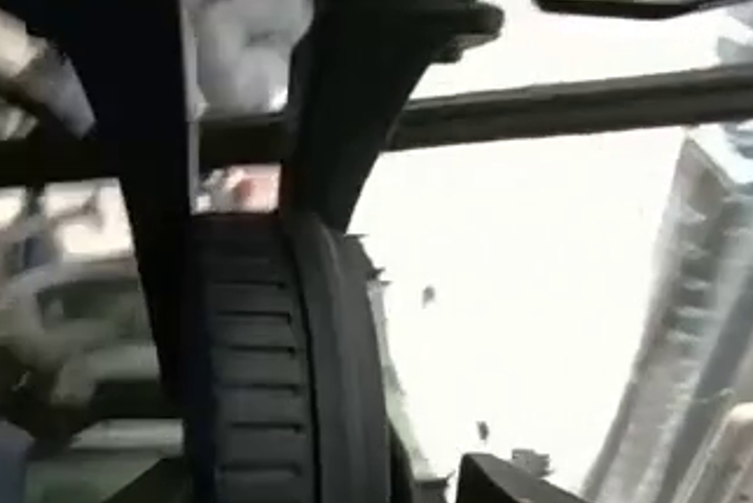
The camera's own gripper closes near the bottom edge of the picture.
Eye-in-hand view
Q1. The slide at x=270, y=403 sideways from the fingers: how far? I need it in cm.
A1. 1.1 cm to the left.

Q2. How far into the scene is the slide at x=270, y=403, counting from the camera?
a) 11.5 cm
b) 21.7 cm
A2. a) 11.5 cm

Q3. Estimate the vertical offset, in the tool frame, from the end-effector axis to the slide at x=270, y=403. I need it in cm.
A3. 1.0 cm up.

